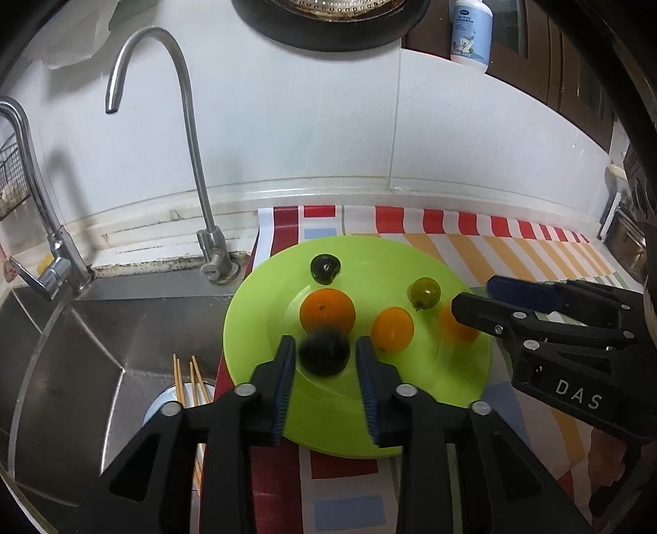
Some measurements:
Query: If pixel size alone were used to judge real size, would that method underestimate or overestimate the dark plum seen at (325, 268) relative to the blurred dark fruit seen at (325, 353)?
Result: underestimate
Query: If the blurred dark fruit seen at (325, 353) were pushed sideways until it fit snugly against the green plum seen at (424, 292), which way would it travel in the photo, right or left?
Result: right
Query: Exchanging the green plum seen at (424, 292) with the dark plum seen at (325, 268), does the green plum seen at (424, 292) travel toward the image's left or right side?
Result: left
